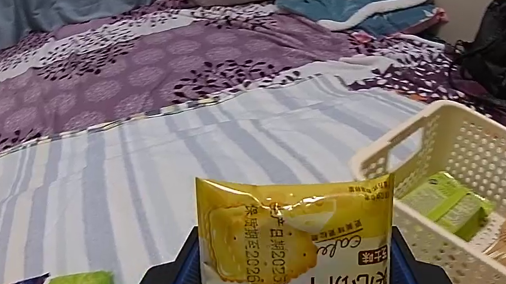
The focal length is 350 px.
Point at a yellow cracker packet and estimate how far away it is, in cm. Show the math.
Location: (294, 256)
Endpoints: (199, 258), (389, 253)
Size in the image = sqrt((389 - 199)^2 + (258 - 253)^2) = 190 px
Real size: about 5.6 cm
Depth = focal length * real size / size in the image = 350 * 5.6 / 190 = 10.3 cm
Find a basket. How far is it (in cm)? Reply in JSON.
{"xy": [460, 121], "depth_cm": 36.0}
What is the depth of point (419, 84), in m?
0.836
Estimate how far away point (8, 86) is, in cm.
74.2
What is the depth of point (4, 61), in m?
0.882
